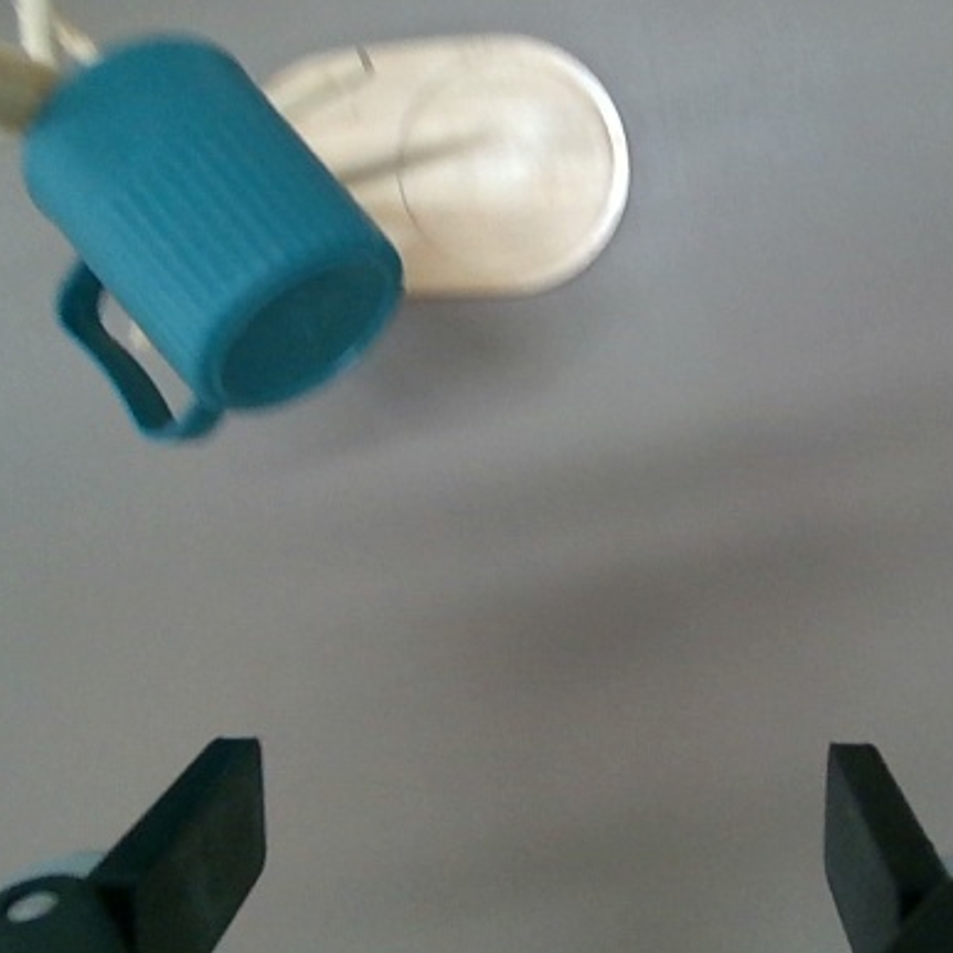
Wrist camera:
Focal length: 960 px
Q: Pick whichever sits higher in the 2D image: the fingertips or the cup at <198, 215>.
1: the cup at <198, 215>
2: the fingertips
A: 1
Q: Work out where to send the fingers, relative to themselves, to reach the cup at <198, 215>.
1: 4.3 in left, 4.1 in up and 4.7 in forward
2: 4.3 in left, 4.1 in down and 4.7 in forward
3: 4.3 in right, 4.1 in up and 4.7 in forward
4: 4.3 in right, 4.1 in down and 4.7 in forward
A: 1
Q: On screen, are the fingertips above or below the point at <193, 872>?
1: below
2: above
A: 2
